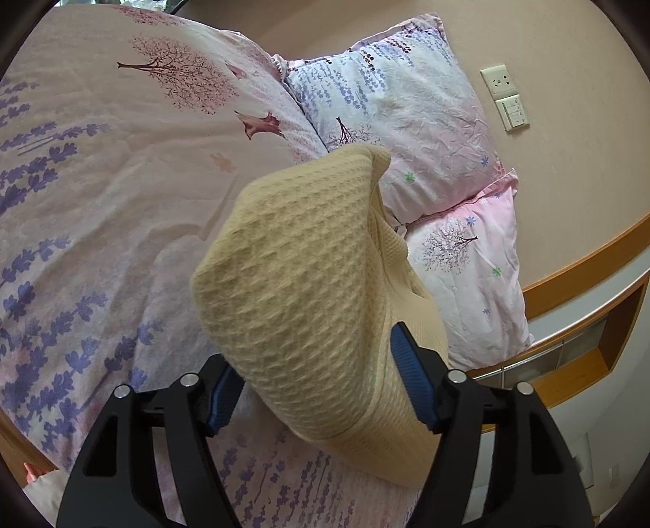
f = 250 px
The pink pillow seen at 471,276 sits 20.2 in from the camera.
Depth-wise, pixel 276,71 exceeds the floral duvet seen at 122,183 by 10.3 in.
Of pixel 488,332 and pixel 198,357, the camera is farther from pixel 488,332.
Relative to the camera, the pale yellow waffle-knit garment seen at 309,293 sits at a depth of 2.8 in.
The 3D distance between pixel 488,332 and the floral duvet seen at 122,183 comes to 28.4 in.
